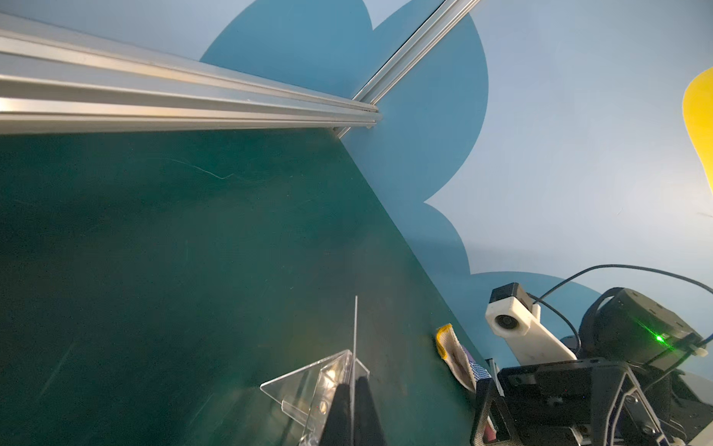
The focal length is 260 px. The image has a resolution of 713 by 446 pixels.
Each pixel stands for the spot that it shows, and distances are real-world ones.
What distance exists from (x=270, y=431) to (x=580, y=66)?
2.286 ft

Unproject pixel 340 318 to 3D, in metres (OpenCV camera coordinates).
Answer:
(-0.020, 0.110, 0.304)

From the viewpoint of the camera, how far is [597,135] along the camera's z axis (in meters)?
0.515

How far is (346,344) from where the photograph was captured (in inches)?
11.43

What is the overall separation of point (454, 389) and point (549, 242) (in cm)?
38.0

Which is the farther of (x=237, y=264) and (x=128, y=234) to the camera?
(x=237, y=264)

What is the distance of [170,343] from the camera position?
163 mm

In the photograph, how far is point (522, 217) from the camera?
1.943 feet

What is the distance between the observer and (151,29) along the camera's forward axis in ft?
0.604

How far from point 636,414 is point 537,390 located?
0.076 metres

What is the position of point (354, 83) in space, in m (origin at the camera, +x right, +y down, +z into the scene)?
(-0.005, -0.257, 0.537)

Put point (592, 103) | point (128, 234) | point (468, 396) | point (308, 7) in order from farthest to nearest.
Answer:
point (592, 103) > point (468, 396) > point (308, 7) > point (128, 234)

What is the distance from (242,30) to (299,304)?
24.4 cm

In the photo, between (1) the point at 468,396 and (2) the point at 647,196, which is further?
(2) the point at 647,196

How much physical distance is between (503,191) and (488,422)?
0.462 metres

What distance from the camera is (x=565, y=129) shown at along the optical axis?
0.528 meters

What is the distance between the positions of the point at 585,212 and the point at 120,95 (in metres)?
0.733

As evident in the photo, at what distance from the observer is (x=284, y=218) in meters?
0.315

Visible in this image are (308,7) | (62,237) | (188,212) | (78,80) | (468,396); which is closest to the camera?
(78,80)

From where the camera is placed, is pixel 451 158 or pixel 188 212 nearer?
pixel 188 212

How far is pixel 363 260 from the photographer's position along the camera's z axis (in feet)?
1.367

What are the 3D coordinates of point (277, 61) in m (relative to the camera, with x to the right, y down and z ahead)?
(-0.090, -0.168, 0.303)

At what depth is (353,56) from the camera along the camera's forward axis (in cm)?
42.9
